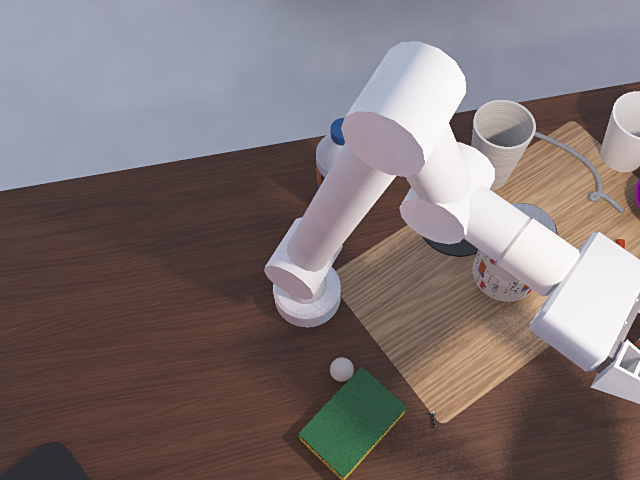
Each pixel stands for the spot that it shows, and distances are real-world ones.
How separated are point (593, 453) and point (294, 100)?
1.488 metres

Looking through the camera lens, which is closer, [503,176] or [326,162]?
[326,162]

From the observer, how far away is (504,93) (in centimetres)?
206.0

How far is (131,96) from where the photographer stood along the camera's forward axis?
2.092 metres

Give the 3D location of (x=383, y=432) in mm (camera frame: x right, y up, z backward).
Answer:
(70, -211, -776)

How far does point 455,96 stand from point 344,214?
16.4cm

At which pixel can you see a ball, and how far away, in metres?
[341, 369], 0.807 metres

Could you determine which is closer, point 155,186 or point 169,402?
point 169,402

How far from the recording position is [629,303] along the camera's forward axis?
58.3 cm

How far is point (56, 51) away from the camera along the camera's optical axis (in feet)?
7.172

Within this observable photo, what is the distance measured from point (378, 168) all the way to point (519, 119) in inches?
18.02

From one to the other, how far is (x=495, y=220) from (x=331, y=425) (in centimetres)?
31.8

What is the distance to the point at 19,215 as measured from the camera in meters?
0.950

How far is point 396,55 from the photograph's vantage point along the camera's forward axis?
0.475 metres

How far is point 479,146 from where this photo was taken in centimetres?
87.2

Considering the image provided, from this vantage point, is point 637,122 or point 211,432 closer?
point 211,432

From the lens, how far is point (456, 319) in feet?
2.825

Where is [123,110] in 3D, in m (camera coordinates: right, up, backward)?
(-0.576, 0.379, -2.068)
